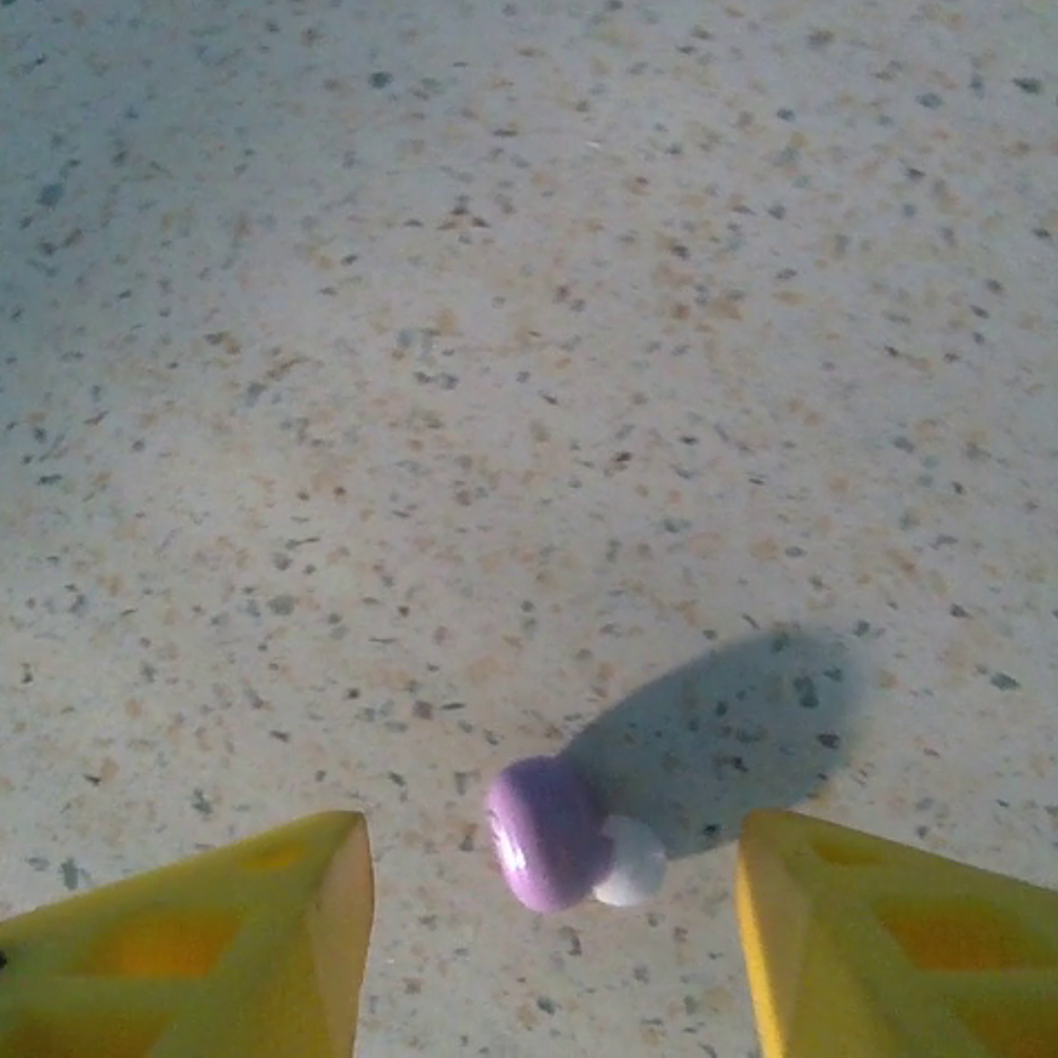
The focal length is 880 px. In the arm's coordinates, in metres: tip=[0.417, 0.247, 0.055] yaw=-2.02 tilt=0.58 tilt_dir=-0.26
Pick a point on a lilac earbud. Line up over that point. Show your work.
Lilac earbud: pixel (564, 851)
Going straight down, the gripper lands at: (581, 795)
Gap right in the picture ≈ -0.003 m
Gap up in the picture ≈ -0.008 m
Picture right, in the arm's axes = (cos(yaw), sin(yaw)) = (cos(-2.02), sin(-2.02)) = (-0.434, -0.901)
Picture up, in the arm's axes = (-sin(yaw), cos(yaw)) = (0.901, -0.434)
Move = gap right * picture right + gap up * picture up = -0.003 * (-0.434, -0.901) + (-0.008) * (0.901, -0.434) = (-0.006, 0.006) m
Target = tip + move = (0.417, 0.247) + (-0.006, 0.006) = (0.411, 0.253) m
Distance to move = sqrt((-0.006)^2 + 0.006^2) = 0.008 m
Lined up already (within 0.02 m)? 0.008 < 0.02, so yes
